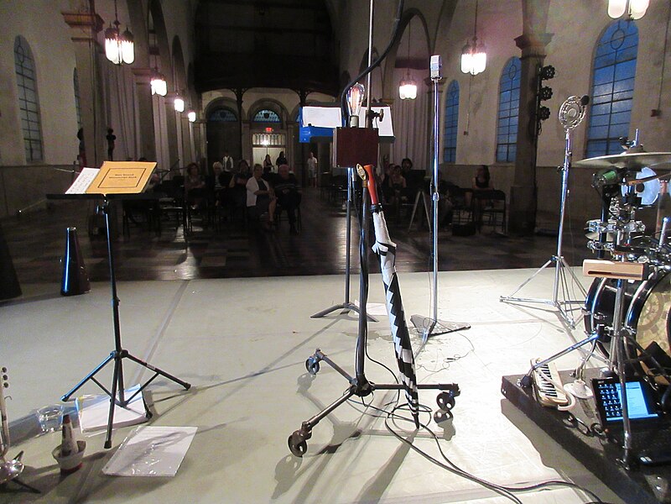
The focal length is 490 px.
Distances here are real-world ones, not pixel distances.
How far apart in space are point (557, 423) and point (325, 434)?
100 centimetres

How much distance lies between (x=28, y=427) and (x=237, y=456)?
3.32 ft

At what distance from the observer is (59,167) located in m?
11.0

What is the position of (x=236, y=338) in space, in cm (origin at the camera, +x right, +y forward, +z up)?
(-65, 325, -58)

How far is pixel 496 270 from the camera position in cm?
511

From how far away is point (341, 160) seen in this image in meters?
2.06

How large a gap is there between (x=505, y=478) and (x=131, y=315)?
9.49 feet

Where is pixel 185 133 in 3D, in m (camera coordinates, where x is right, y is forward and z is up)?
(-5.66, 18.52, 4.45)

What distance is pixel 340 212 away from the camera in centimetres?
1116

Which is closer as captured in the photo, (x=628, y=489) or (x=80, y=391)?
(x=628, y=489)

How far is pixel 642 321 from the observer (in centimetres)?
229

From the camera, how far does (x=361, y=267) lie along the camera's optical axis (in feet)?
6.89

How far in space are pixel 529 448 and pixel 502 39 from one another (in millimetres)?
11207

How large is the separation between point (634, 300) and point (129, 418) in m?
2.41

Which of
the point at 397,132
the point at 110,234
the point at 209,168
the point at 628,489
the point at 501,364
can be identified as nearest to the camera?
the point at 628,489

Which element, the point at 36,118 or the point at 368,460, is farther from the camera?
the point at 36,118

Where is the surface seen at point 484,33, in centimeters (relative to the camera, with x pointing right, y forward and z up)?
(362, 1192, 532)

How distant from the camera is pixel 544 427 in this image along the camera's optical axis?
2184mm

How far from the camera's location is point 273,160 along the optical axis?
23812 mm

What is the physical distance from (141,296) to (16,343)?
3.75 feet

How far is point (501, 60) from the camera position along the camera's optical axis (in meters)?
11.2

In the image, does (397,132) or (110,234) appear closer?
(110,234)

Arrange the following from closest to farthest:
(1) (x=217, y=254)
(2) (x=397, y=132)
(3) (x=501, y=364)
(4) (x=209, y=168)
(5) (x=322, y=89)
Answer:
(3) (x=501, y=364) → (1) (x=217, y=254) → (2) (x=397, y=132) → (5) (x=322, y=89) → (4) (x=209, y=168)
